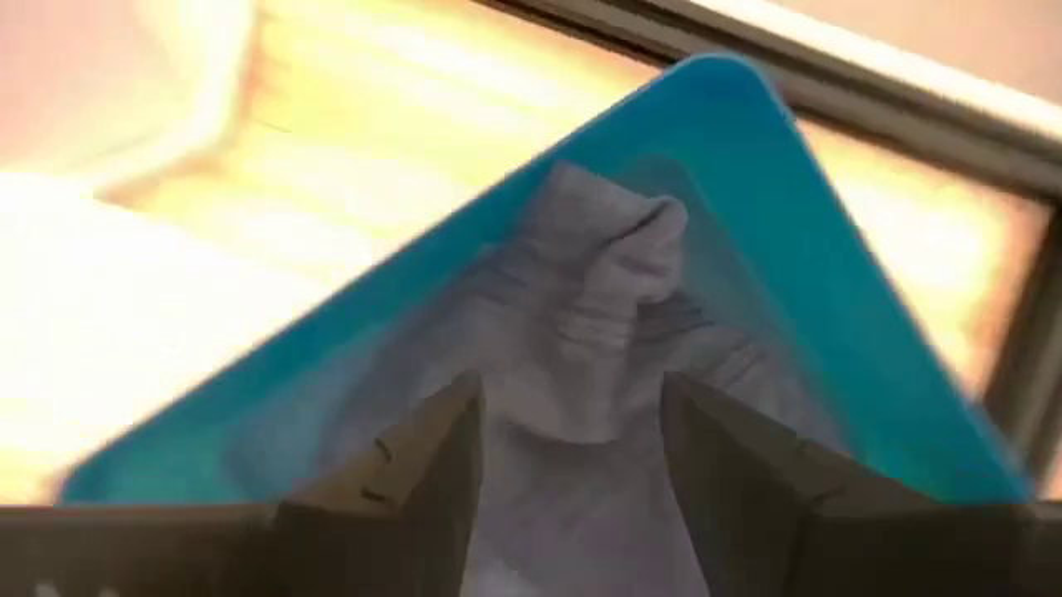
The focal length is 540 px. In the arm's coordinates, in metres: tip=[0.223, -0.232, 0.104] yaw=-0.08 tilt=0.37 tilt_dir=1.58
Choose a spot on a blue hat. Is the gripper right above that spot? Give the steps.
Blue hat: pixel (579, 382)
Spot straight below the gripper: (562, 350)
Error right in the image: about 0.007 m
Error up in the image: about -0.012 m
Image right, in the arm's axes = (cos(yaw), sin(yaw)) = (cos(-0.08), sin(-0.08)) = (0.997, -0.080)
Image up, in the arm's axes = (-sin(yaw), cos(yaw)) = (0.080, 0.997)
Move = error right * image right + error up * image up = 0.007 * (0.997, -0.080) + (-0.012) * (0.080, 0.997) = (0.006, -0.013) m
New position = tip + move = (0.223, -0.232) + (0.006, -0.013) = (0.229, -0.245) m
Length of the move = sqrt(0.006^2 + (-0.013)^2) = 0.014 m
Lined up (within 0.02 m)? 0.014 < 0.02, so yes
